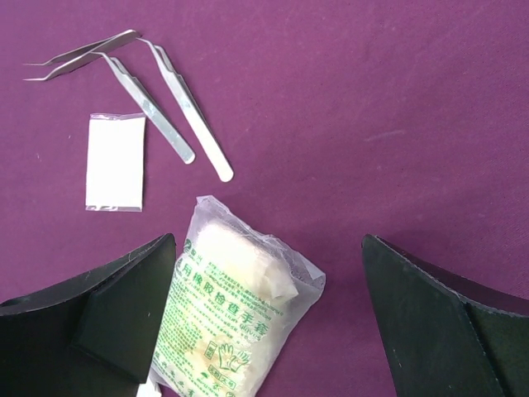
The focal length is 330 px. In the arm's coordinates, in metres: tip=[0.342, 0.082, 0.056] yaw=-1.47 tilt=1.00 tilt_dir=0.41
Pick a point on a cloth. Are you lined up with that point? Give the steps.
Cloth: pixel (362, 117)
Going straight down, the gripper lands at: (298, 238)
Gap right in the picture ~ 0.038 m
Gap up in the picture ~ 0.065 m
Picture right, in the arm's axes = (cos(yaw), sin(yaw)) = (cos(-1.47), sin(-1.47)) = (0.101, -0.995)
Picture up, in the arm's axes = (-sin(yaw), cos(yaw)) = (0.995, 0.101)
Move = gap right * picture right + gap up * picture up = 0.038 * (0.101, -0.995) + 0.065 * (0.995, 0.101) = (0.069, -0.031) m
Target = tip + move = (0.342, 0.082) + (0.069, -0.031) = (0.411, 0.051) m
Length of the move = sqrt(0.069**2 + (-0.031)**2) = 0.076 m
Lined up (within 0.02 m)? 0.076 >= 0.02, so no
